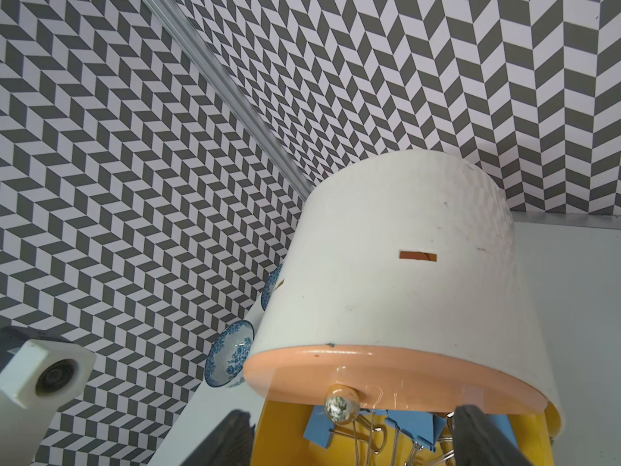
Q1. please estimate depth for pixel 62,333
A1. approx. 50.7 cm

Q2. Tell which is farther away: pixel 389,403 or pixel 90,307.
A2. pixel 90,307

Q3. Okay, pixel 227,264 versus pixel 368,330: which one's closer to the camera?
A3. pixel 368,330

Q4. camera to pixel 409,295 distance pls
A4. approx. 15.2 cm

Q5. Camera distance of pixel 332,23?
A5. approx. 39.0 cm

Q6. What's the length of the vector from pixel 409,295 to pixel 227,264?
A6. approx. 57.1 cm

